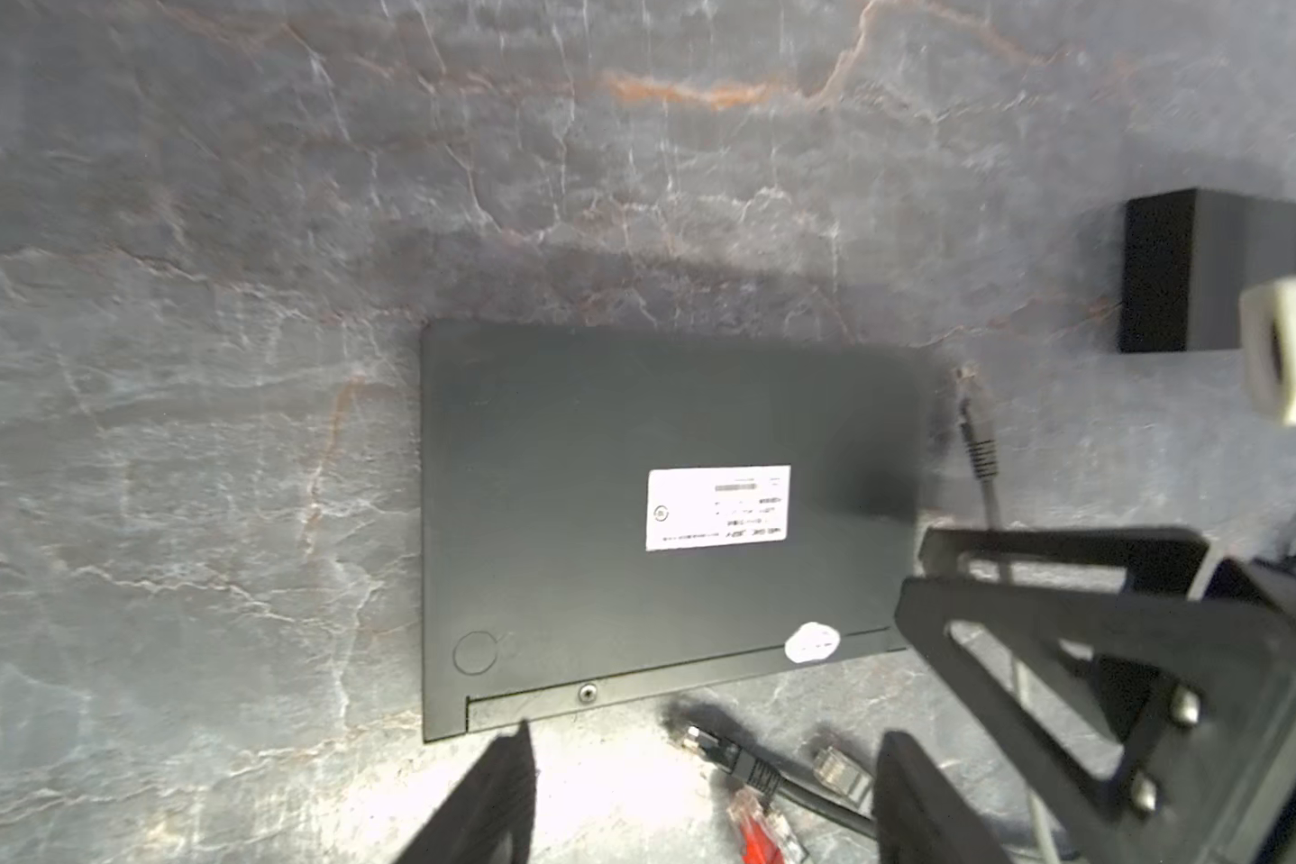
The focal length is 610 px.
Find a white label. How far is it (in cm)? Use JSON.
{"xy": [709, 507], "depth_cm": 18.0}
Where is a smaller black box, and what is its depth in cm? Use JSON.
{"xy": [1208, 241], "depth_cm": 26.3}
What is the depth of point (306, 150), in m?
0.15
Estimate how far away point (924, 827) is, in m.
0.07
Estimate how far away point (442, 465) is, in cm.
14.9
